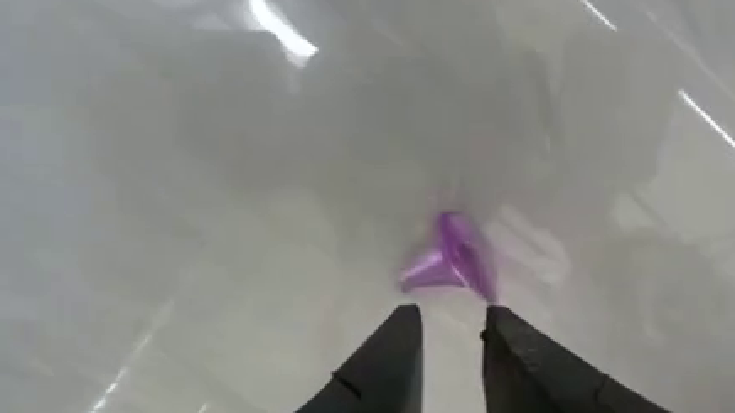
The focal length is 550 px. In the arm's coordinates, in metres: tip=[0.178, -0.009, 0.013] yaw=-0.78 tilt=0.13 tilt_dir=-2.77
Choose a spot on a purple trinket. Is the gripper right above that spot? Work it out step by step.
Purple trinket: at (447, 260)
Where the gripper would land: (463, 280)
Offset right in the image ≈ -0.004 m
Offset up in the image ≈ 0.005 m
Image right, in the arm's axes = (cos(yaw), sin(yaw)) = (cos(-0.78), sin(-0.78)) = (0.711, -0.703)
Image up, in the arm's axes = (-sin(yaw), cos(yaw)) = (0.703, 0.711)
Move = offset right × image right + offset up × image up = -0.004 × (0.711, -0.703) + 0.005 × (0.703, 0.711) = (0.001, 0.006) m
Goal = tip + move = (0.178, -0.009) + (0.001, 0.006) = (0.179, -0.003) m
Length of the move = √(0.001² + 0.006²) = 0.006 m
Lined up (within 0.02 m)? 0.006 < 0.02, so yes
